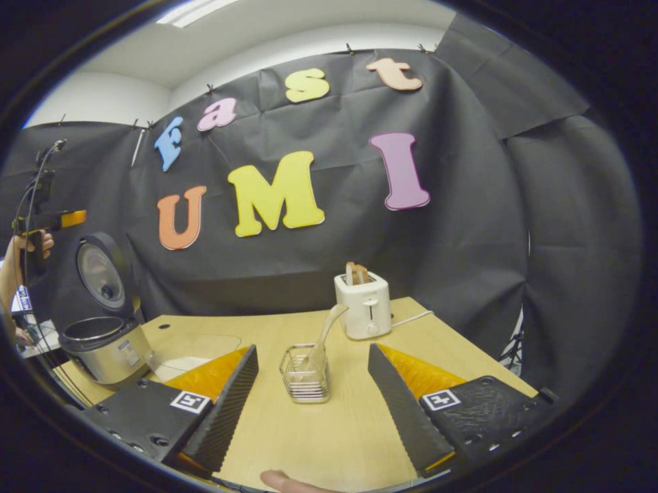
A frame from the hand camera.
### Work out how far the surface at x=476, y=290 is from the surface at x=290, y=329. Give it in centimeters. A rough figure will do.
68

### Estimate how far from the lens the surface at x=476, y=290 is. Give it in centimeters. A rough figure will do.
66

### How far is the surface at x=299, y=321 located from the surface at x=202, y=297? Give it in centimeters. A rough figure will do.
48

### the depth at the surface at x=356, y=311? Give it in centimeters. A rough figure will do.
53

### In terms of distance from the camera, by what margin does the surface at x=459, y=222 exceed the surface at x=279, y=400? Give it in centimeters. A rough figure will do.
37

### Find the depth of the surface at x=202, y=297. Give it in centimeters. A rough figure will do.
84

